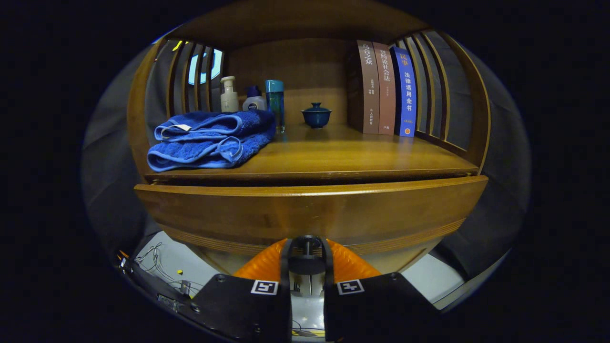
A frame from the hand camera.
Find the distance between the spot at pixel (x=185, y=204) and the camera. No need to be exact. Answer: 5 inches
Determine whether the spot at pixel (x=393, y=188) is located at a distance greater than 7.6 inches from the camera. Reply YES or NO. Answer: NO
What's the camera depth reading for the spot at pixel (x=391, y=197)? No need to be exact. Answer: 4 inches
